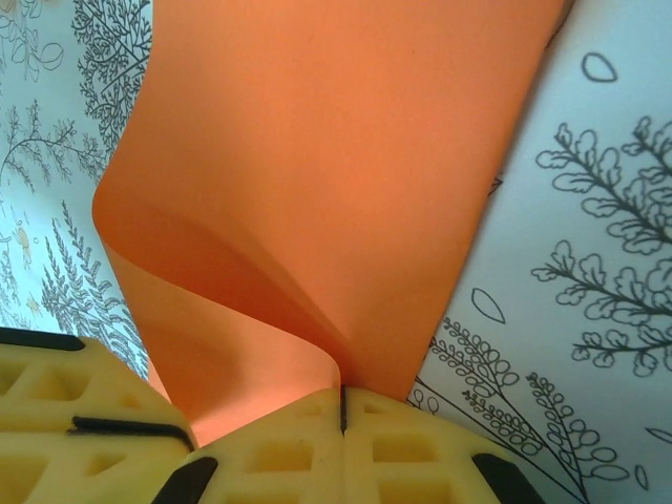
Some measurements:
Input: Is the spot at pixel (x=399, y=365) less than 14cm away from where the picture was taken?
1: Yes 2: No
Output: 1
Input: Along the viewing direction, how far away is the spot at pixel (x=381, y=176)?
1: 2.5cm 2: 7.1cm 3: 3.5cm 4: 5.0cm
Output: 2
Input: What's the camera's distance to the spot at pixel (x=183, y=392)?
1: 1.4cm 2: 5.8cm 3: 2.9cm 4: 11.9cm
Output: 4
Input: What's the distance to the spot at pixel (x=56, y=216) from the camera position?
1: 78.4cm 2: 37.5cm 3: 17.9cm 4: 8.6cm
Output: 3
Input: Does the spot at pixel (x=439, y=281) or the spot at pixel (x=151, y=164) sit farther from the camera?
1: the spot at pixel (x=151, y=164) 2: the spot at pixel (x=439, y=281)
Output: 1
